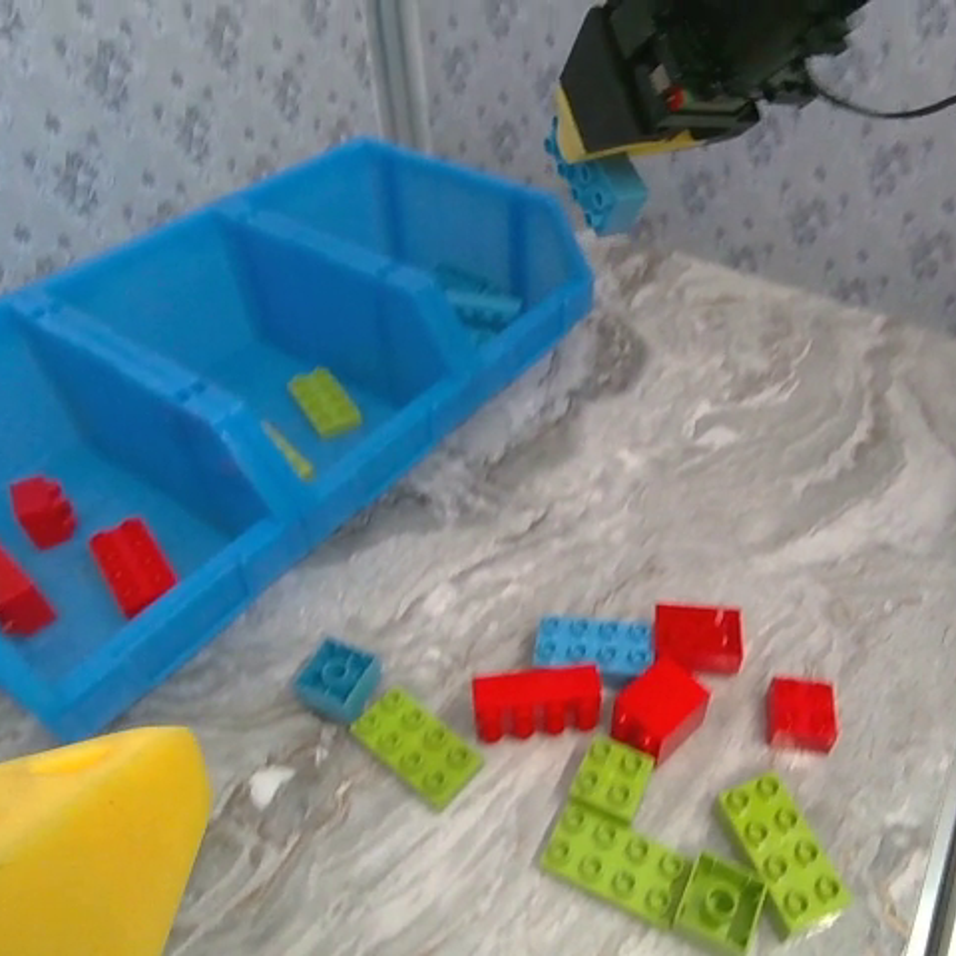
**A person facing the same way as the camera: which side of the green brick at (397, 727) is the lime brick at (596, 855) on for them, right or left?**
right

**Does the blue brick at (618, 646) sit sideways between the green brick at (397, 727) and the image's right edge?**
yes

